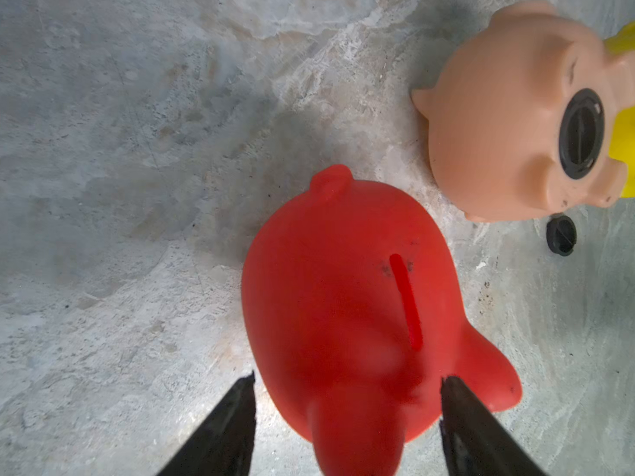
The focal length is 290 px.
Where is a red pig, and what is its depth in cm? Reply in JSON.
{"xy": [343, 293], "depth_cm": 10.4}
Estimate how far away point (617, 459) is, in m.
0.332
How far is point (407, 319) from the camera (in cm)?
10.3
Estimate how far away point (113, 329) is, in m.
0.157
